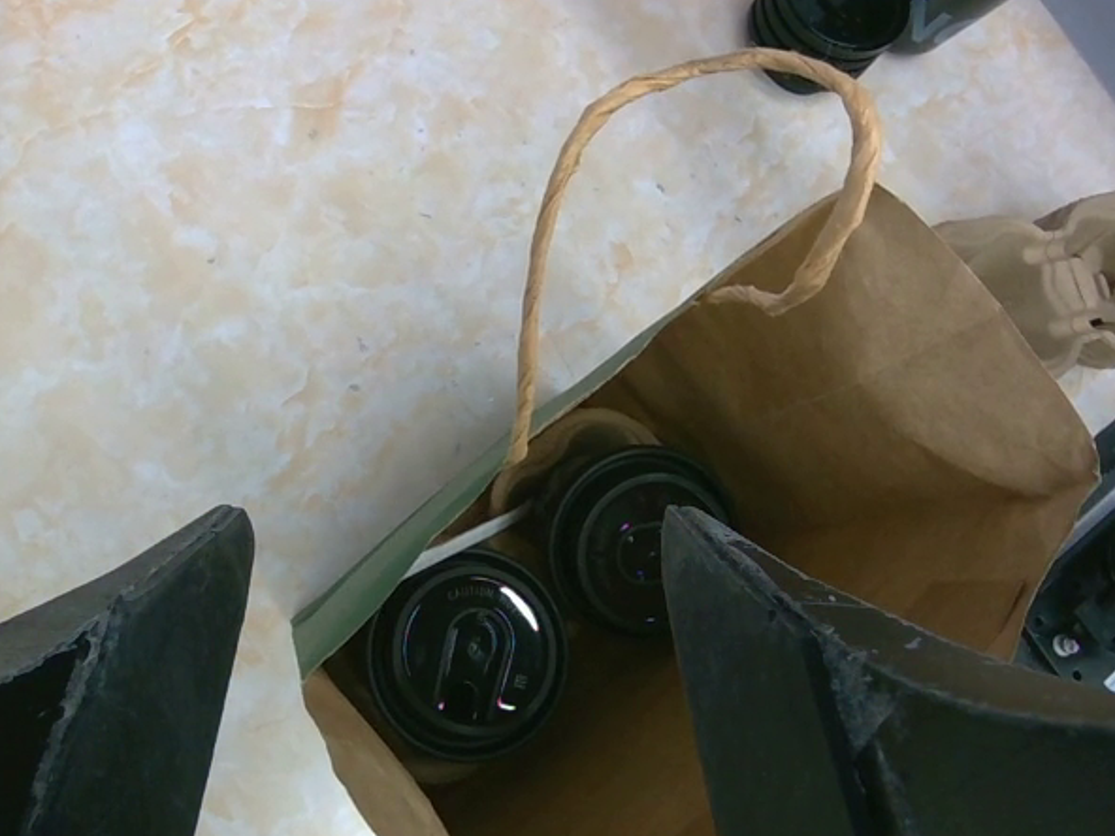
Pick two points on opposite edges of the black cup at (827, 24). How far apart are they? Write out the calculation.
Physical size ≈ 9.7 cm
Edges: (750, 24), (906, 24)
Apparent size = 906 − 750 = 156 px
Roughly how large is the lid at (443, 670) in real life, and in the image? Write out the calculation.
Physical size ≈ 8.3 cm
Edges: (377, 704), (556, 615)
Apparent size = √((556 − 377)² + (704 − 615)²) = 200 px
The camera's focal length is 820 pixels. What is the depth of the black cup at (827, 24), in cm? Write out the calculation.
Distance = focal length × physical size ÷ apparent size = 820 × 9.7 ÷ 156 = 51.0 cm
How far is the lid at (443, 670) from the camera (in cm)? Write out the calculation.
Distance = focal length × physical size ÷ apparent size = 820 × 8.3 ÷ 200 = 34.0 cm
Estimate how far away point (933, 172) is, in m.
0.575
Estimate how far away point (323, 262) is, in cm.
47.8
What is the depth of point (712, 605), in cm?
12.1
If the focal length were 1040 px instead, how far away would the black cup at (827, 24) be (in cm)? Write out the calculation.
Distance = focal length × physical size ÷ apparent size = 1040 × 9.7 ÷ 156 = 64.7 cm
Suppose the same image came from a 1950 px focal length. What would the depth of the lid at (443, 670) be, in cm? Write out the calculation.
Distance = focal length × physical size ÷ apparent size = 1950 × 8.3 ÷ 200 = 80.9 cm
